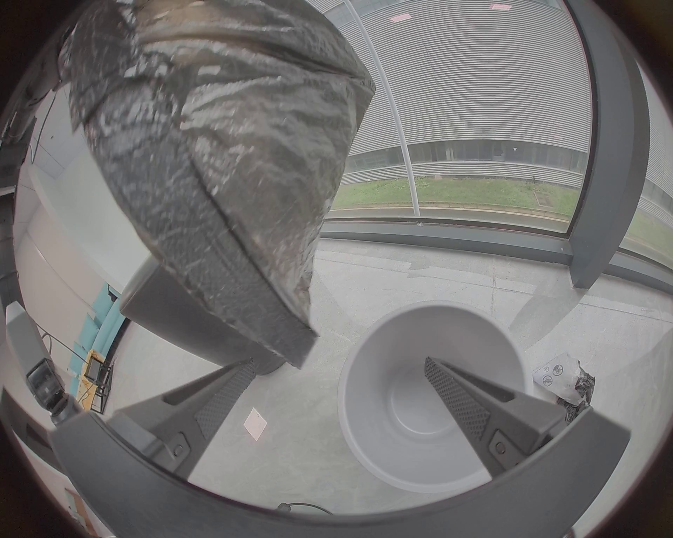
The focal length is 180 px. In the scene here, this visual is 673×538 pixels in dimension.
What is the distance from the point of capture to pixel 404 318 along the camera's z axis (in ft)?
0.79

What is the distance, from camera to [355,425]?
18.2cm

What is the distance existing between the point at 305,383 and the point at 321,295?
291mm

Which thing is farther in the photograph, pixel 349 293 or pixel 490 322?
pixel 349 293

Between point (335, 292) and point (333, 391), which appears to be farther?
point (335, 292)

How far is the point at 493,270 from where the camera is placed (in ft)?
1.39

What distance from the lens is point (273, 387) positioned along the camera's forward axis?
473 mm

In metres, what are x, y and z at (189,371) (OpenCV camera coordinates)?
(-0.678, 0.467, 0.631)

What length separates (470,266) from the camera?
1.525 feet

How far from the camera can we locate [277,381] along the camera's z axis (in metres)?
0.48

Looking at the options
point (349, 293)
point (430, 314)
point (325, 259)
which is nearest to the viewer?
point (430, 314)

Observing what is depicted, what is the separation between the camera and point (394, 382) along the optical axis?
1.189 ft

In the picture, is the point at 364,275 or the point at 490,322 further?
the point at 364,275

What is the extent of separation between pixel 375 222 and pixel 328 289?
1.059 ft

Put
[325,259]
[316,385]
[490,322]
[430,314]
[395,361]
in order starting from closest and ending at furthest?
[490,322], [430,314], [395,361], [316,385], [325,259]

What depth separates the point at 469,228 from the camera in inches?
19.41

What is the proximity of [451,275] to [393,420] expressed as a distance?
0.41m

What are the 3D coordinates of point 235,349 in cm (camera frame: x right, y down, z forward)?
(-23.9, 18.8, 37.7)

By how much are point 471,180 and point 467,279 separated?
0.928ft

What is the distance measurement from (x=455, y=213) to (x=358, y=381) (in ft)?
1.88

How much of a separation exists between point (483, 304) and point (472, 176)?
0.35m

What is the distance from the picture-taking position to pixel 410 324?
25.1cm

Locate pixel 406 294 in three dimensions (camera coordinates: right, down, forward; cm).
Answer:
(20.5, 6.9, 50.8)
